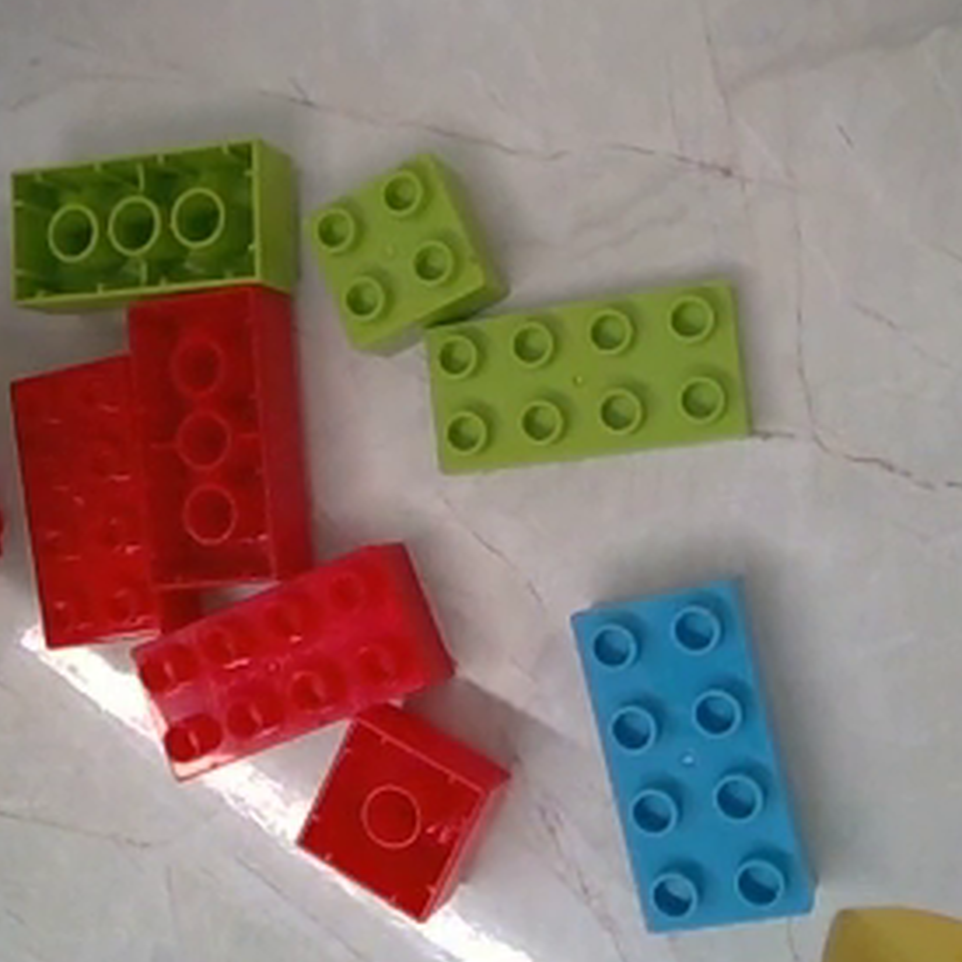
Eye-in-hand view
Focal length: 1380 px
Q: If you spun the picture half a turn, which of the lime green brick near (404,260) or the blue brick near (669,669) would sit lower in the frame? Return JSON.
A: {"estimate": "the lime green brick"}
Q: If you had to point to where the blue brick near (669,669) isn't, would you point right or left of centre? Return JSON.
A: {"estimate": "left"}
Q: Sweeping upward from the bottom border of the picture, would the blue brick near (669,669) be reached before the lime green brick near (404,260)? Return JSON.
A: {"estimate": "yes"}
